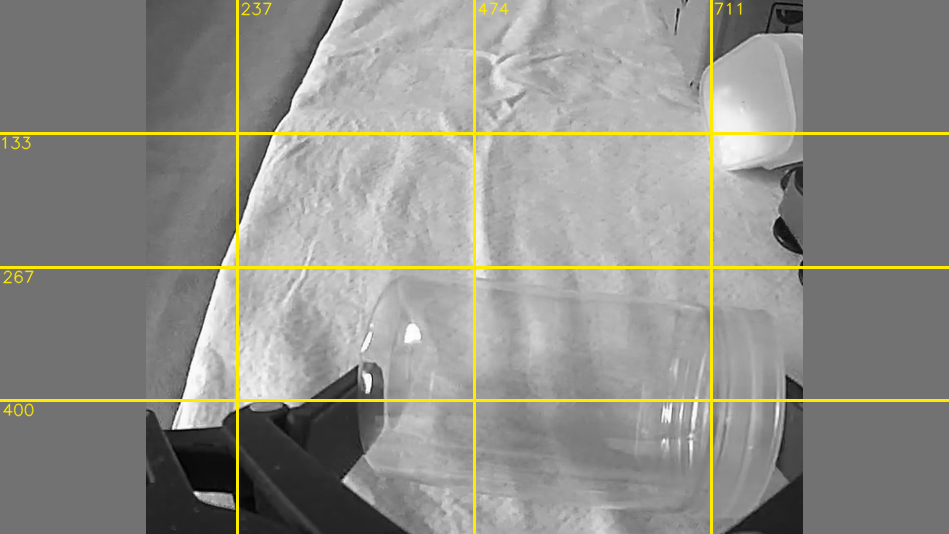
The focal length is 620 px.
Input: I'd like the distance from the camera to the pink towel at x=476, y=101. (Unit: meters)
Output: 0.260
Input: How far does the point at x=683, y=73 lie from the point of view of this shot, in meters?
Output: 0.269
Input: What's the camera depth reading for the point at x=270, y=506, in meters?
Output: 0.078
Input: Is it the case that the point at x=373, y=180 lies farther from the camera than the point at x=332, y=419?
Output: yes
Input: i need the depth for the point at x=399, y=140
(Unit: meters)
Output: 0.250
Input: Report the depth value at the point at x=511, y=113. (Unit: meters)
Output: 0.252
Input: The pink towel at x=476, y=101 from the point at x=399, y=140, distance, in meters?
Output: 0.039
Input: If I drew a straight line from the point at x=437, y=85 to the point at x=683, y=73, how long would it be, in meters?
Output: 0.116
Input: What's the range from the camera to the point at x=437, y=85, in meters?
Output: 0.271
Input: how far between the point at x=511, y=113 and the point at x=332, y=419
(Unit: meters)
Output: 0.170
